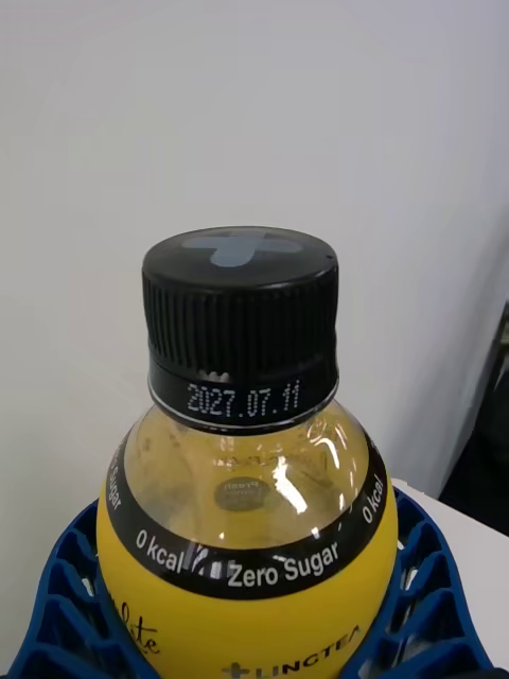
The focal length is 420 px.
> Which lies at the greater depth: point (458, 238) or point (168, 183)?
1: point (168, 183)
2: point (458, 238)
2
> From this vantage point, how far off is point (279, 28)?
1: 63.7 centimetres
2: 138.2 centimetres
3: 29.4 centimetres
4: 299.9 centimetres
3
> Which one is more in the foreground, point (488, 62) or point (62, 370)?
1: point (62, 370)
2: point (488, 62)
1
> Find the depth of point (353, 179).
1: 37.2 centimetres
2: 23.7 centimetres
1
